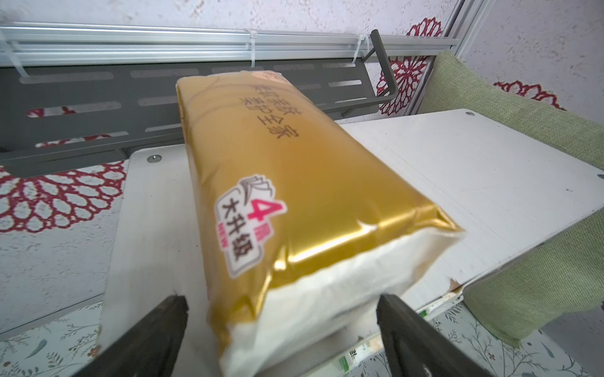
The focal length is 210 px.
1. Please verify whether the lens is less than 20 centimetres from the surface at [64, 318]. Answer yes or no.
No
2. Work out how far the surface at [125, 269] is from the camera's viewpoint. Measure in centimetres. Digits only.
11.9
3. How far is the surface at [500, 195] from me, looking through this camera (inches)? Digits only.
7.0
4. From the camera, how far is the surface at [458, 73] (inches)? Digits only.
16.4
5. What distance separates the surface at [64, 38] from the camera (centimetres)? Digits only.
20.0
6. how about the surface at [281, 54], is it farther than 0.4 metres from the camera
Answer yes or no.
No
